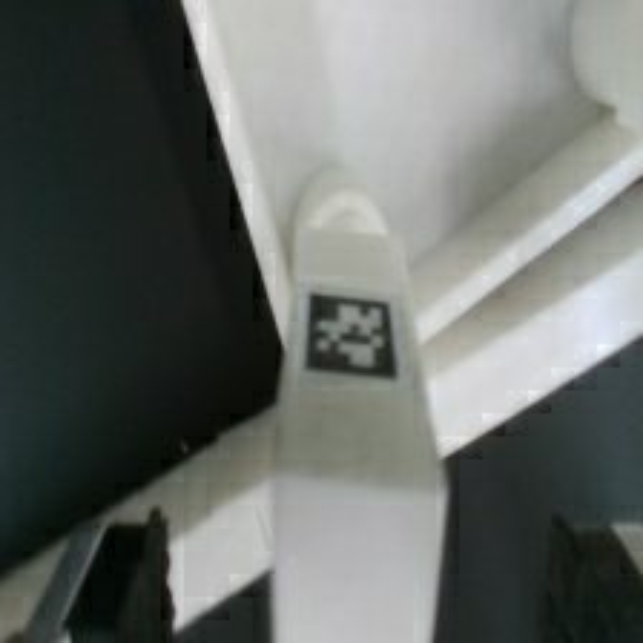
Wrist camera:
**Question:** Taking depth into account, what's the distance between the spot at <101, 308> and the spot at <440, 185>? Answer in a sentence.
**Answer:** distance from the spot at <101, 308> to the spot at <440, 185> is roughly 13.4 centimeters

**Question:** How far does the spot at <208, 383> lie from the point of view of this shot? Answer in a sentence.
**Answer:** The estimated depth of the spot at <208, 383> from the camera is 18.6 centimeters.

**Question:** Find the distance between the spot at <337, 139> and the camera. Answer in a sentence.
**Answer:** In this image, the depth of the spot at <337, 139> is roughly 16.9 centimeters.

**Question:** For this image, determine the depth of the spot at <440, 343>. Answer in a sentence.
**Answer:** The spot at <440, 343> has a depth from the camera of 16.8 centimeters.

**Question:** Compute the depth of the spot at <297, 76> in camera coordinates. Answer in a sentence.
**Answer:** The camera sees the spot at <297, 76> at a depth of 16.3 centimeters.

**Question:** What's the range from the camera to the spot at <581, 429>? Answer in a sentence.
**Answer:** The picture puts the spot at <581, 429> at a depth of 22.0 centimeters.

